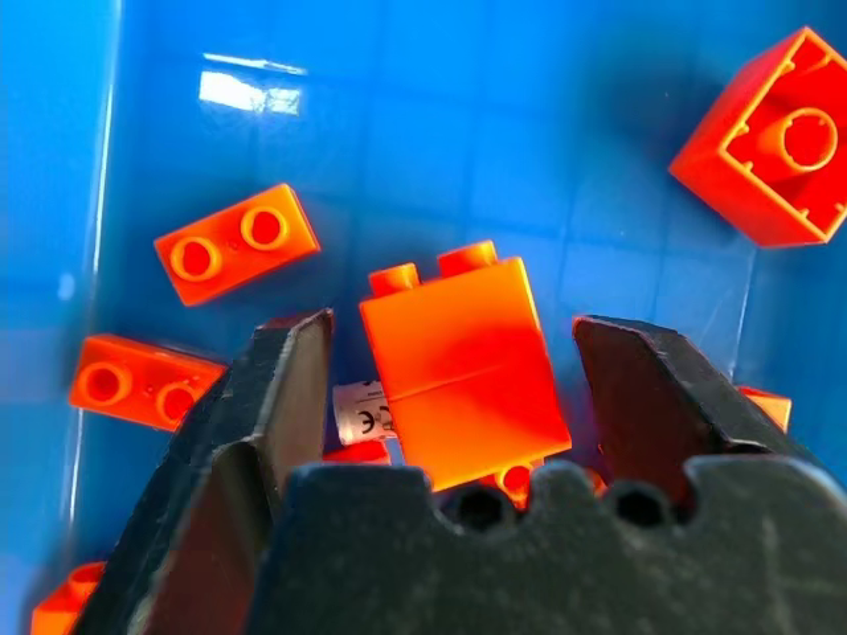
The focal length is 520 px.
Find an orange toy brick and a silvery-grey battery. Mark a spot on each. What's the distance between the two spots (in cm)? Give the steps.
Orange toy brick: at (260, 234), depth ≈ 10.5 cm
Silvery-grey battery: at (363, 417), depth ≈ 11.4 cm
Difference in the image plane ≈ 4.3 cm
Depth difference = 11.4 − 10.5 = 0.9 cm
Straight-line distance = √(difference in the image plane² + depth difference²) = √(4.3² + 0.9²) = 4.4 cm
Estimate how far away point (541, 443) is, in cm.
9.7
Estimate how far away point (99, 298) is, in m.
0.112
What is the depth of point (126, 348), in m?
0.103
